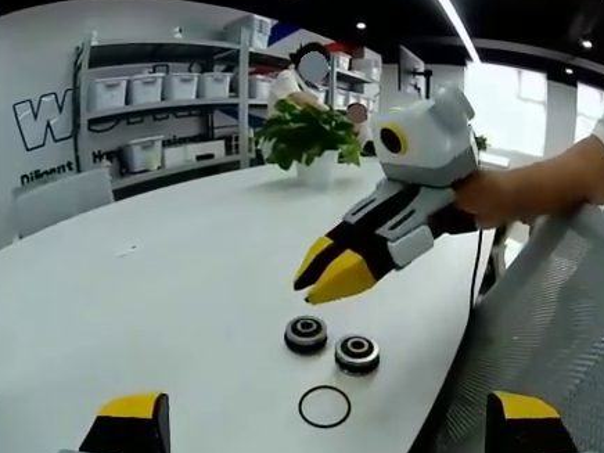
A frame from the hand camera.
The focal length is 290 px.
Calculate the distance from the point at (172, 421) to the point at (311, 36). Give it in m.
about 4.78m

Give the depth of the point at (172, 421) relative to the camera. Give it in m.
about 0.19m

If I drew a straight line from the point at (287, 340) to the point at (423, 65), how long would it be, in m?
about 2.55m

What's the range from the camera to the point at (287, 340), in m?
about 0.27m

